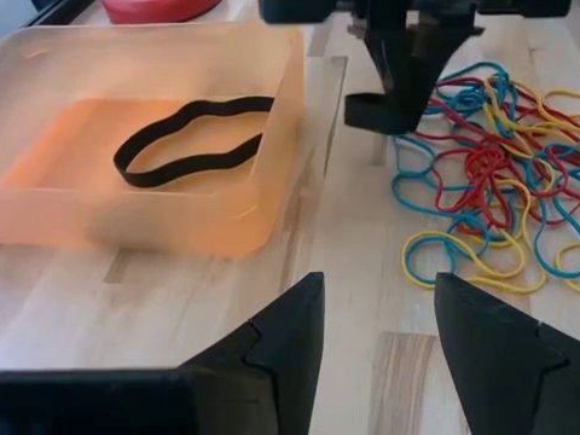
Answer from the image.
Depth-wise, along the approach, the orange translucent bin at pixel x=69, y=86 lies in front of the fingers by 11.1 inches.
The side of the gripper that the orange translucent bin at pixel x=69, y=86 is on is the left.
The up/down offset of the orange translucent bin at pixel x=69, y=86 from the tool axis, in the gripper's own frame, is 2.0 inches up.
